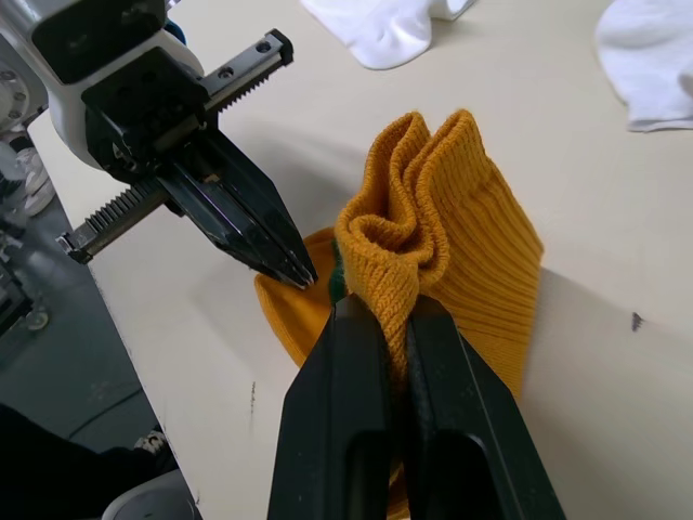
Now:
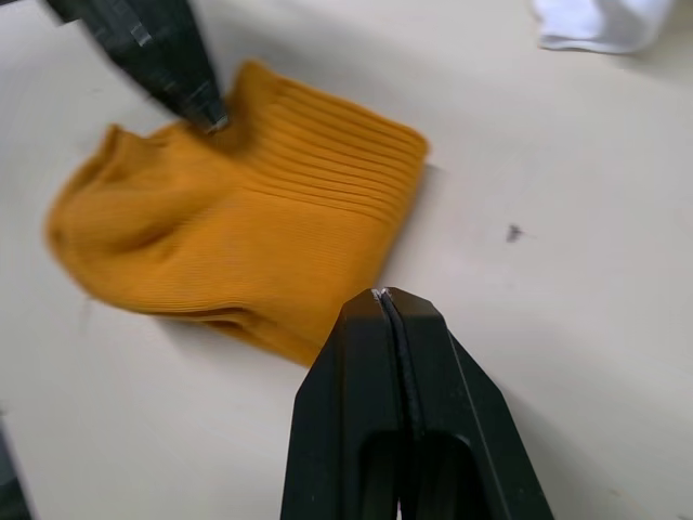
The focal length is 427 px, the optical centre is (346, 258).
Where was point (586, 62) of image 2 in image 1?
[681, 141]
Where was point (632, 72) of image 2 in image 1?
out of view
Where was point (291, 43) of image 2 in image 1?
hidden
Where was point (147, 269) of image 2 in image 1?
hidden
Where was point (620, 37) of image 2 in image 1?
out of view
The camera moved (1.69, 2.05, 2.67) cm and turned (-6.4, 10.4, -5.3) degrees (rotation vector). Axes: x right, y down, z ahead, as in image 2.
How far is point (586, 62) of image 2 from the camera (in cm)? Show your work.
Match in image 1: (681, 141)
Lens distortion: small
Corrected for the turn = (681, 141) rotated by (6.4, -10.4, 5.3) degrees = (588, 131)
Shift in y = 131 − 62 = 69 px
Pixels from centre = 131 − 258 = -127 px
Depth = (focal length × move down − pixels from centre × move ahead) / shift = (427 × 2.05 − (-127) × 2.67) / 69 = (875.35 − (-339.09)) / 69 = 1214.44 / 69 = 17.6 cm
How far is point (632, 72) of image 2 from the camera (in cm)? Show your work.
Match in image 1: out of view, so can't triangulate
Depth ≈ 16.5 cm
